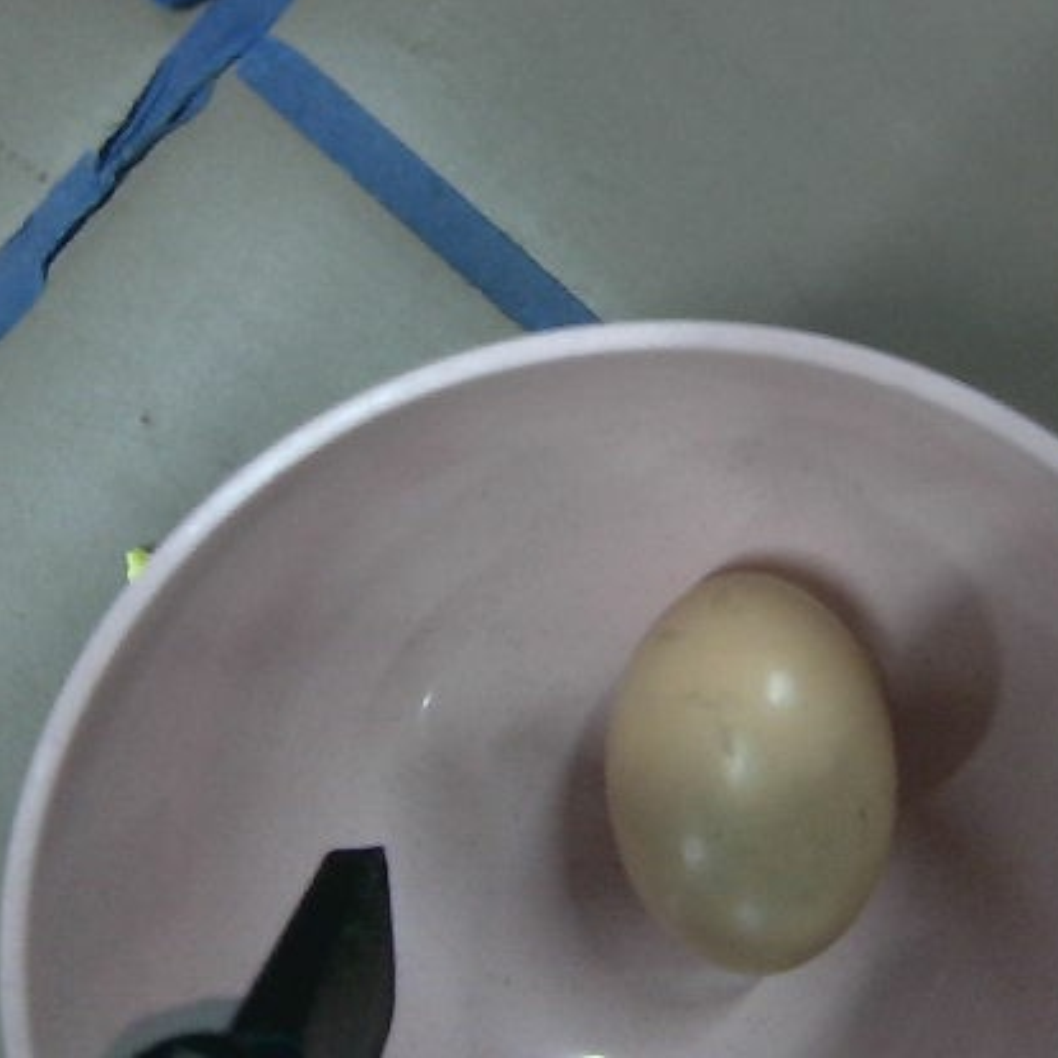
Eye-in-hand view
Prompt: How much jaw opening does the egg near (x=750, y=732) require (millimeters)?
Response: 41 millimeters

Prompt: Work out how far the egg near (x=750, y=732) is from the camera's viewpoint. Give it in millimeters.
Response: 161 millimeters

